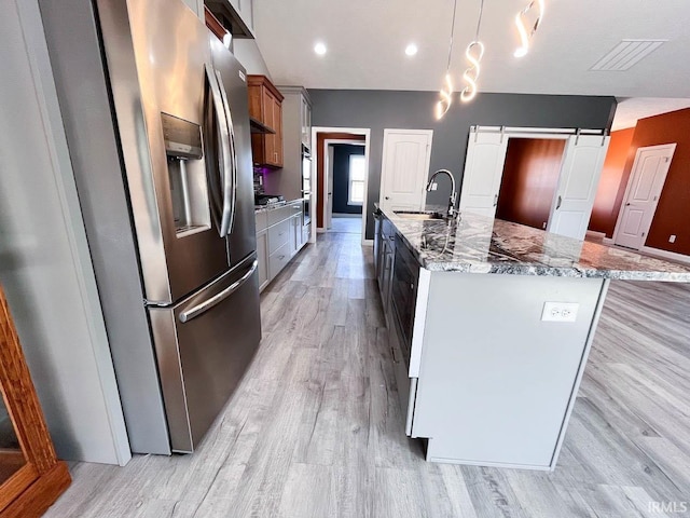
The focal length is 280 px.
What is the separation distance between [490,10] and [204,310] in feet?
15.0

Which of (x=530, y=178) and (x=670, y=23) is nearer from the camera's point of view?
(x=670, y=23)

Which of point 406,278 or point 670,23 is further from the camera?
point 670,23

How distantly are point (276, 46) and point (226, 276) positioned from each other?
14.0ft

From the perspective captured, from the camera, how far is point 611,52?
3.86 m

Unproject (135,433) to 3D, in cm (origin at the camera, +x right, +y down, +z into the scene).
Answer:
(-89, 74, 118)

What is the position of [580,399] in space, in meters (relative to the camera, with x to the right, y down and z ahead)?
(1.38, 0.83, 1.63)

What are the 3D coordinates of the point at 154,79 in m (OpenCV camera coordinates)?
(-0.60, -0.56, 0.87)

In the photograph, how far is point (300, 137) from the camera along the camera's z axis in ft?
14.7

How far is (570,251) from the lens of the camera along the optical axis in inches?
44.0

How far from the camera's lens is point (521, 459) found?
1.20 metres

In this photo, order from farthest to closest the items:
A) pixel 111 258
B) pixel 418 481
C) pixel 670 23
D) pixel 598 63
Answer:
pixel 598 63 > pixel 670 23 > pixel 418 481 > pixel 111 258

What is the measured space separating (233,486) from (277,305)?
168cm

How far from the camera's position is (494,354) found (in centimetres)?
108

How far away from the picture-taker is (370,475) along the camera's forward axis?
1.16 m

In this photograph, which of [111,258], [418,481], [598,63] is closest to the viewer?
[111,258]

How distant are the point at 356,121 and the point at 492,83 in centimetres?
235

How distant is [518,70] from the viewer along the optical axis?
14.3ft

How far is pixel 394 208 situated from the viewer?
3164 mm

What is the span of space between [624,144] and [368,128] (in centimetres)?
632

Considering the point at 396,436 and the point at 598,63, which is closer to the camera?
the point at 396,436

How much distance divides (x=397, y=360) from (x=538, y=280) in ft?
2.75

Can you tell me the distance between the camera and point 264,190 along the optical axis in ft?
15.2
